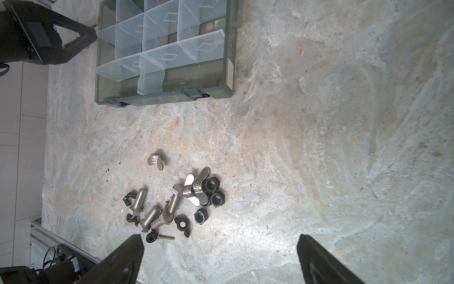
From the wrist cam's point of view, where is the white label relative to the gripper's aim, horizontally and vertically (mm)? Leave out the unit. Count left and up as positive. (-18, 80)
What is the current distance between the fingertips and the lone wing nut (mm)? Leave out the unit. 246
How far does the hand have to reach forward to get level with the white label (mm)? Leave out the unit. 190
